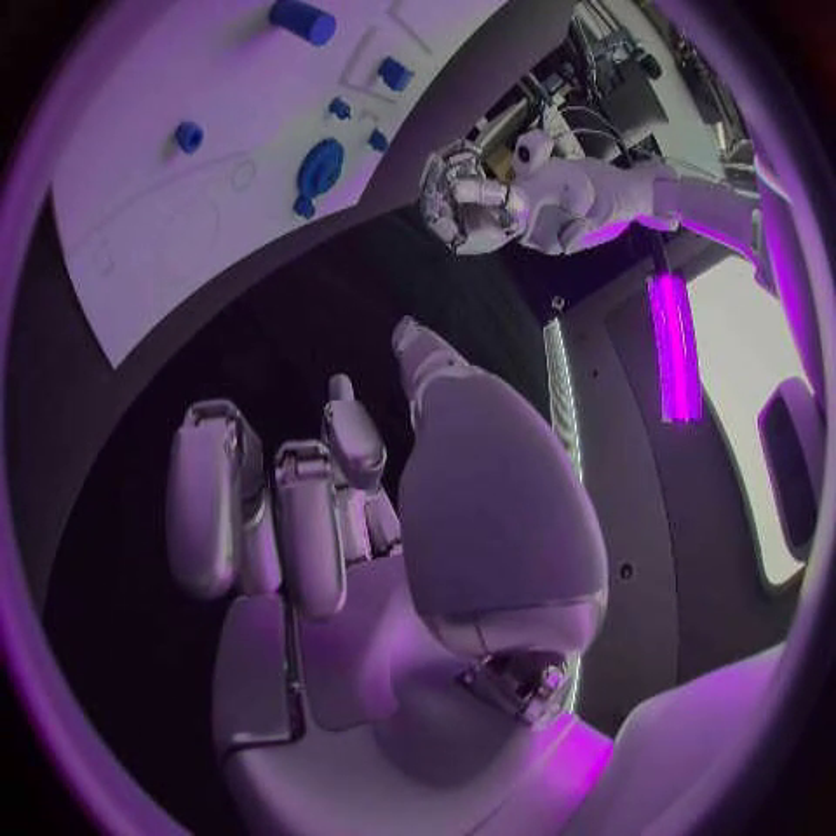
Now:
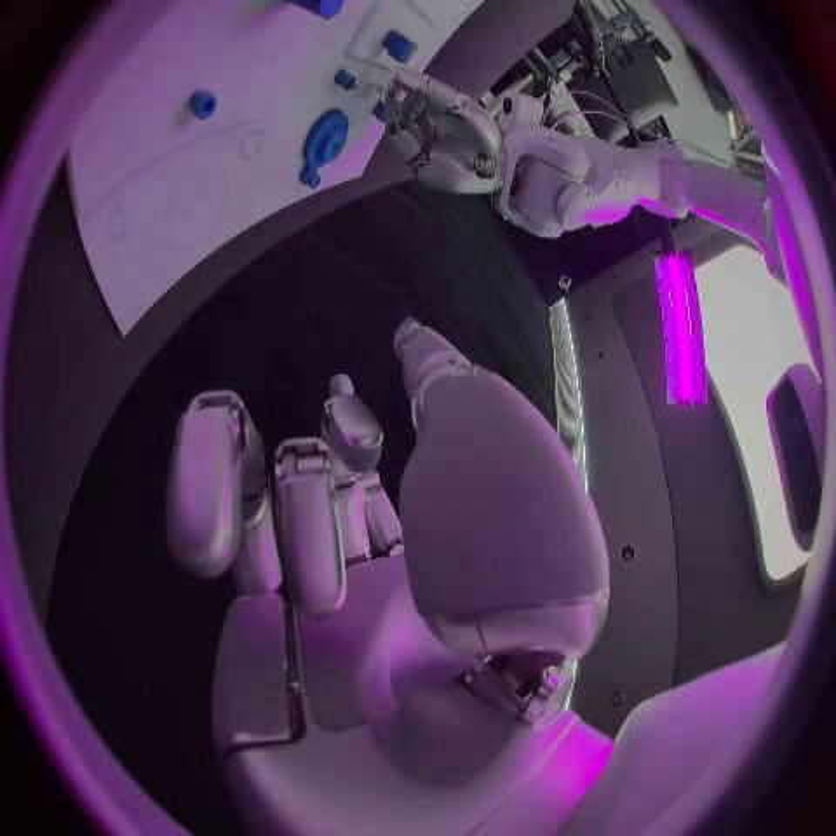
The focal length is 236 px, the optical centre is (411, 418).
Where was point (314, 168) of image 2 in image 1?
[308, 198]
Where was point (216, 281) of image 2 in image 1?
[210, 311]
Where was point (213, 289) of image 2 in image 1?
[206, 320]
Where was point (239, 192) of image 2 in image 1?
[232, 224]
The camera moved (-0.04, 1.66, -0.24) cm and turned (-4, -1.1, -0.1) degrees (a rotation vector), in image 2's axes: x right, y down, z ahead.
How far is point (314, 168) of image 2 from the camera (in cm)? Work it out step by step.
In image 1: (308, 198)
Lens distortion: too large to triangulate
Estimated depth ≈ 20.0 cm
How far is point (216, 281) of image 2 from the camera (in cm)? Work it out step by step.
In image 1: (210, 311)
Lens distortion: too large to triangulate
Estimated depth ≈ 21.5 cm
